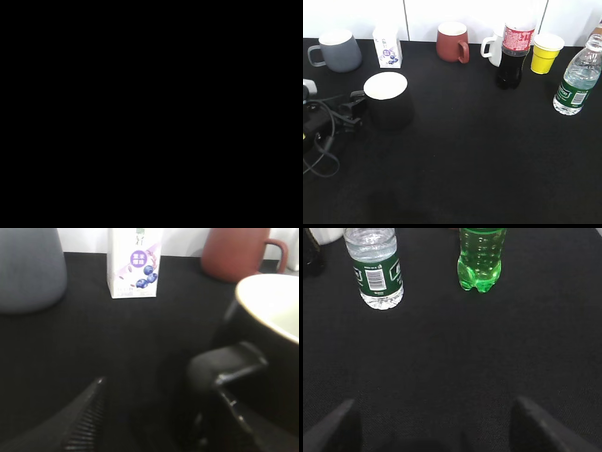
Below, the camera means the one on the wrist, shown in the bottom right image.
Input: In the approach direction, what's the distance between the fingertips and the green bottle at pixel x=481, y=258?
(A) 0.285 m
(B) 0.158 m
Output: (A) 0.285 m
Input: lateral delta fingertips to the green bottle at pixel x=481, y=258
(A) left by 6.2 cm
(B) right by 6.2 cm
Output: (B) right by 6.2 cm
